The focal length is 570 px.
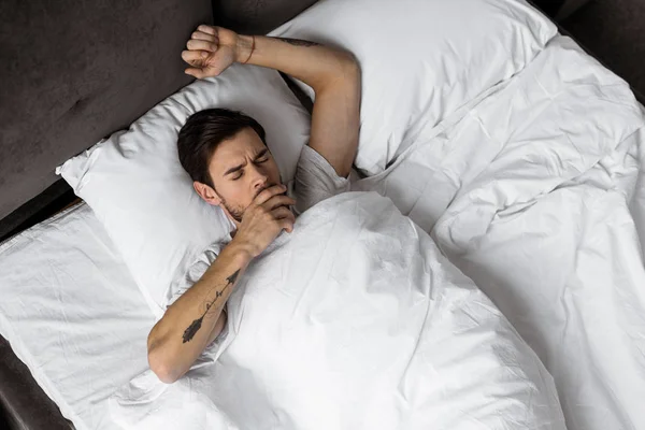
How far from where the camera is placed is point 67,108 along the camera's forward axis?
1035 mm

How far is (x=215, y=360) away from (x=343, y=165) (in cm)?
52

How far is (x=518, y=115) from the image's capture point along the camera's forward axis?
1.38 meters

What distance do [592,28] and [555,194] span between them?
3.21 ft

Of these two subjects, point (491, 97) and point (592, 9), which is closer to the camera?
point (491, 97)

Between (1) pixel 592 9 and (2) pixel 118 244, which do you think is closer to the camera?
(2) pixel 118 244

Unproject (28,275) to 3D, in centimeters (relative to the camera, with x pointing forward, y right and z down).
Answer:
(116, -60, 12)

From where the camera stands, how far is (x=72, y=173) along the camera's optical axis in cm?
116

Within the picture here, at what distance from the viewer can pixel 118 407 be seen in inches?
41.1

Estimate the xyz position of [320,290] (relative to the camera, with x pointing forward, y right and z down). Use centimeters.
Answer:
(104, 0, 14)

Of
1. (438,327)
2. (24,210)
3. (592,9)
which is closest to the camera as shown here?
(438,327)

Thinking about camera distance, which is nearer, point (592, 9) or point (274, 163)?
point (274, 163)

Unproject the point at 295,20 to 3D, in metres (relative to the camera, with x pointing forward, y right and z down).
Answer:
(1.41, -0.07, -0.48)

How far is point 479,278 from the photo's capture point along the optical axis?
1211 millimetres

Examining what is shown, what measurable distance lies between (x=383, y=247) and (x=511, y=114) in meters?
0.56

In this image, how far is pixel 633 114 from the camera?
4.29 ft

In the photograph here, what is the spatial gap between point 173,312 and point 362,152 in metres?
0.59

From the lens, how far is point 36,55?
3.05 ft

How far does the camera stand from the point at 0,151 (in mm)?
968

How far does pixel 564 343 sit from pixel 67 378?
98 centimetres

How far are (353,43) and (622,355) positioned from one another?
0.88 metres

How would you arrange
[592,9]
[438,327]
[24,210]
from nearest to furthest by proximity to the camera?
[438,327]
[24,210]
[592,9]

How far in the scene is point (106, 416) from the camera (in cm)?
107
